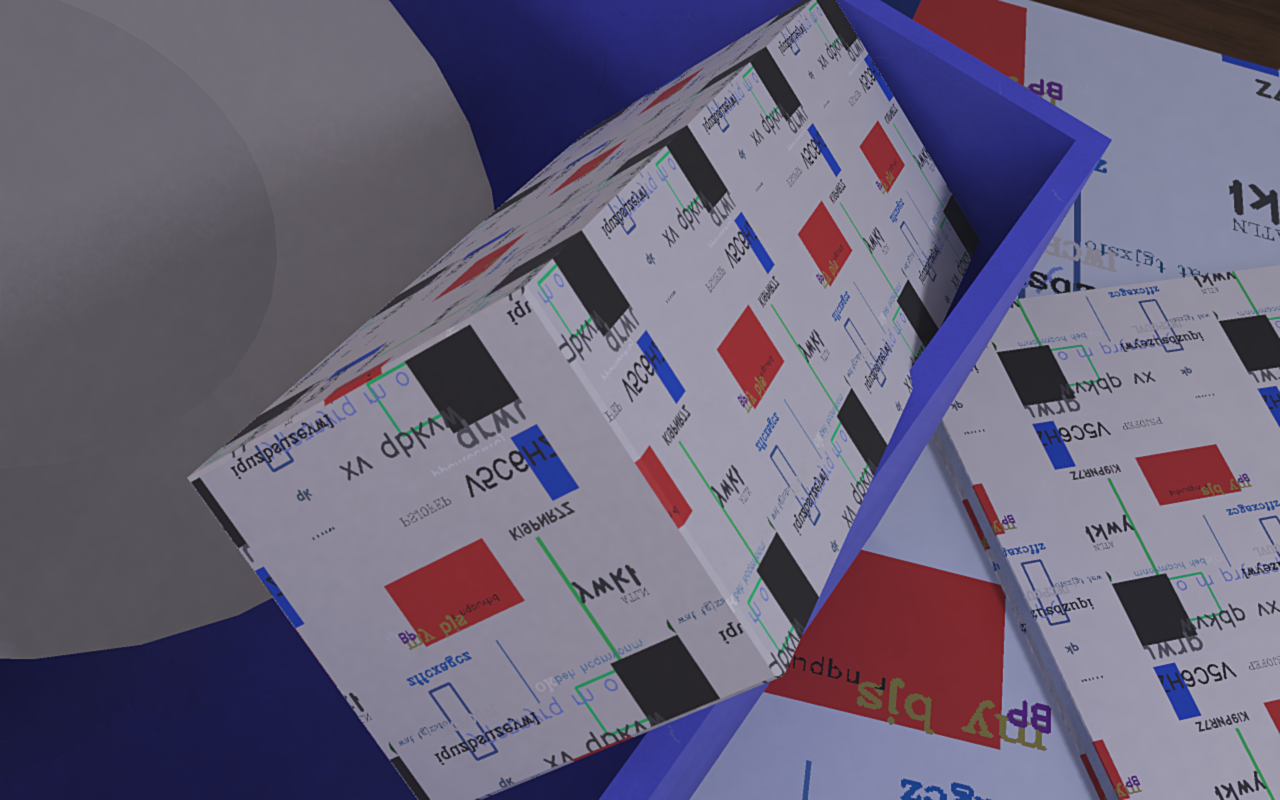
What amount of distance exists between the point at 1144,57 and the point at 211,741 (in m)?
0.440

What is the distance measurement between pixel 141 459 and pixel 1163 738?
0.302 meters

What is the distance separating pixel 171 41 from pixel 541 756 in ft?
0.716

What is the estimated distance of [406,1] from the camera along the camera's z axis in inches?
20.54

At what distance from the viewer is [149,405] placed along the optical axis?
39.3cm

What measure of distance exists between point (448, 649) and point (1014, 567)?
29.3 cm

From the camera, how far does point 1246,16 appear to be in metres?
1.767

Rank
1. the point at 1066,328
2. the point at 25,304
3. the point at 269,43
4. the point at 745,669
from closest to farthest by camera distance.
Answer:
the point at 745,669 < the point at 25,304 < the point at 269,43 < the point at 1066,328

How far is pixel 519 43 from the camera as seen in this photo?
20.01 inches

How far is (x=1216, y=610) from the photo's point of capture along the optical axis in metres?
0.567

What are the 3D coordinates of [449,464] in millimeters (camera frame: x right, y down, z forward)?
(-29, 10, 287)

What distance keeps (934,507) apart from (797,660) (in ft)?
0.241

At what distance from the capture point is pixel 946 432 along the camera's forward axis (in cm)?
58.8

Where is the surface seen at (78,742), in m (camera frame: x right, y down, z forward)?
(-0.139, 0.085, 0.473)

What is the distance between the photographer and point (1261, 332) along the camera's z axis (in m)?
0.638

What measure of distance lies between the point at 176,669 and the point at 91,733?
0.088 ft

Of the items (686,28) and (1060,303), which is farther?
(1060,303)

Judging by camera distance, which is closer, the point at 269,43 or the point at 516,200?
the point at 516,200

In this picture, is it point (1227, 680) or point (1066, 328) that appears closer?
point (1227, 680)

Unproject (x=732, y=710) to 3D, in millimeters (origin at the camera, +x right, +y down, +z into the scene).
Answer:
(20, 66, 410)

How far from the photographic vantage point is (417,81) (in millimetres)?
450

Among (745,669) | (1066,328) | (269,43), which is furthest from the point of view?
(1066,328)

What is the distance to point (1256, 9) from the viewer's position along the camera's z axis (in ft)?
5.772
